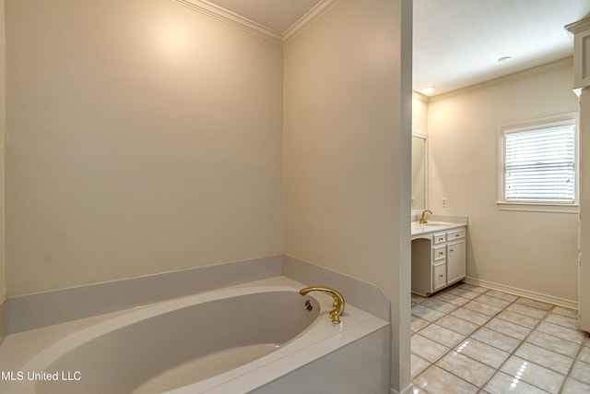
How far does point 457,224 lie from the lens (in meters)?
3.27

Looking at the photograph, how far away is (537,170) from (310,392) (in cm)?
341

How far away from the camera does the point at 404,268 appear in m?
1.36

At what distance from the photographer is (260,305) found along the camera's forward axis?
1.80 m

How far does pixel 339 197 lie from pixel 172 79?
1371 millimetres

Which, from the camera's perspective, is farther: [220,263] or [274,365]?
[220,263]

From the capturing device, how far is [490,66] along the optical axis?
279 cm

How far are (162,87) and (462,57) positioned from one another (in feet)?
9.46

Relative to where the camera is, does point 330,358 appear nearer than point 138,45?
Yes

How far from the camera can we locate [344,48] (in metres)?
1.63

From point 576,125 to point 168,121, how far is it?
386cm

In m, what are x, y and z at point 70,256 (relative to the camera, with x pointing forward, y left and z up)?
(1.37, 1.24, -0.33)

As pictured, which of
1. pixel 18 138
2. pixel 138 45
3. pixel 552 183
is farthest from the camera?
pixel 552 183

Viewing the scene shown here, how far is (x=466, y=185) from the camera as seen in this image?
3318 millimetres

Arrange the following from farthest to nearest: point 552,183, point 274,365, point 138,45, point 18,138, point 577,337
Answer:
point 552,183
point 577,337
point 138,45
point 18,138
point 274,365

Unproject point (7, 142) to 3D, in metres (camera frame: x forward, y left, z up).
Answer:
(1.22, 1.41, 0.27)

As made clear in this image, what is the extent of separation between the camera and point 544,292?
108 inches

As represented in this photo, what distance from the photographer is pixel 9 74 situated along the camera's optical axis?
1.23 meters

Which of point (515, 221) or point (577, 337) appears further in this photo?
point (515, 221)

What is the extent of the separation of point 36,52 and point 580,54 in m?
3.79

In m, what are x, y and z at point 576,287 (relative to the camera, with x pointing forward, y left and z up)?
(2.55, -2.90, -0.93)

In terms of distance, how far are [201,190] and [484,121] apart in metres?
3.50

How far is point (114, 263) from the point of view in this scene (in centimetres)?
150
